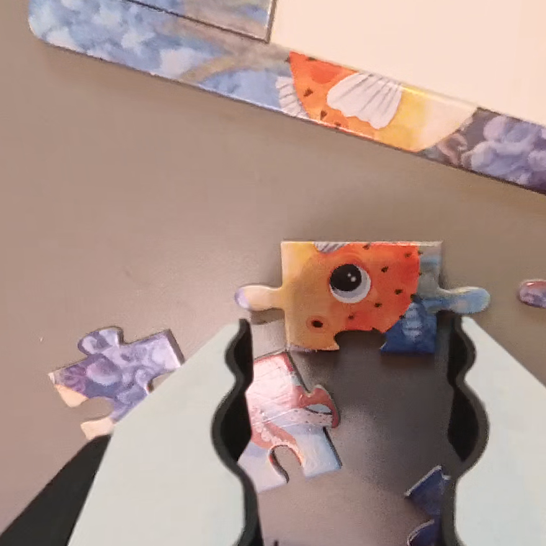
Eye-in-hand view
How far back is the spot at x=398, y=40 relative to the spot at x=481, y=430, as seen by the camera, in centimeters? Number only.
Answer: 5.4
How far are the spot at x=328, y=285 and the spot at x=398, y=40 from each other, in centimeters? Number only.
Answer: 6.5
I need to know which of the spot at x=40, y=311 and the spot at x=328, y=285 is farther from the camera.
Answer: spot at x=40, y=311
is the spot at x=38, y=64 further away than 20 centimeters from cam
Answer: No
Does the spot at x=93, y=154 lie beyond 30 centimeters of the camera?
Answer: No
